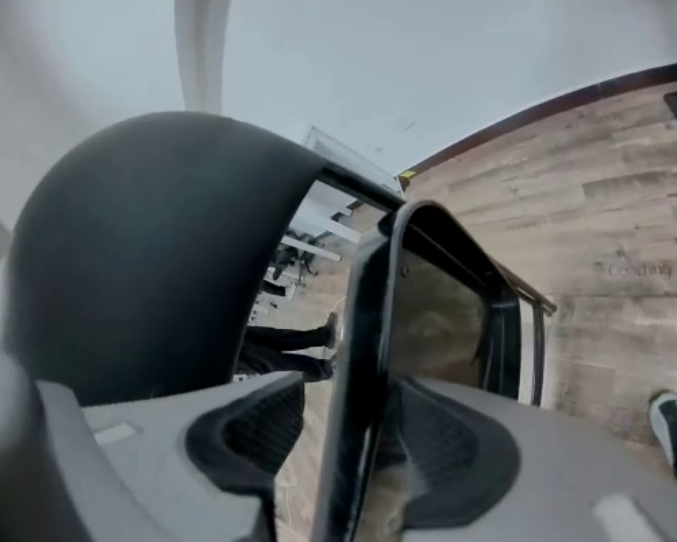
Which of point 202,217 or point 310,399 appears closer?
point 202,217

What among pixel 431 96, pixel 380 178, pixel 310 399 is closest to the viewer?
pixel 431 96

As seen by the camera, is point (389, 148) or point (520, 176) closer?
point (520, 176)

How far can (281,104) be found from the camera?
0.987 metres

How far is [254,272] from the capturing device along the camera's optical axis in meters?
0.138

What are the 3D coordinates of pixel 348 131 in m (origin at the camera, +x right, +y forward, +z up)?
(0.053, 1.101, 0.835)

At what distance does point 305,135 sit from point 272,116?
0.869ft

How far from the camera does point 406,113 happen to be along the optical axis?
86.9 centimetres

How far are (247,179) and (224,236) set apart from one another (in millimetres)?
46

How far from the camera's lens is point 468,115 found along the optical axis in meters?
0.738

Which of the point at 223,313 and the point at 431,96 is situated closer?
the point at 223,313

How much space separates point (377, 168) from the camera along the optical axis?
133.7 cm

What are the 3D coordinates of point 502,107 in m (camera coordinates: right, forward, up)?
(0.722, 0.614, 0.740)

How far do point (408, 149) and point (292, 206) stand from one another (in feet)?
4.156

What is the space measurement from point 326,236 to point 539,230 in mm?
2206

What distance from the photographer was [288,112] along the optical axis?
1042mm

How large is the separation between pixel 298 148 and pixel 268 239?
78mm

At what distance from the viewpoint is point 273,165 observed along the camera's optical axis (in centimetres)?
14.5

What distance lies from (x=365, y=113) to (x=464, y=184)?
65.0cm

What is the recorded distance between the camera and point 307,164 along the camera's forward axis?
5.92 inches

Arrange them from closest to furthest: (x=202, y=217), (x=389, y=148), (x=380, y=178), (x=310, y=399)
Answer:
(x=202, y=217) → (x=389, y=148) → (x=380, y=178) → (x=310, y=399)

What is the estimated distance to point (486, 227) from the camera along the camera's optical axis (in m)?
0.767

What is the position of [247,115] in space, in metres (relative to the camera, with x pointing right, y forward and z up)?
(-0.599, 1.103, 1.004)
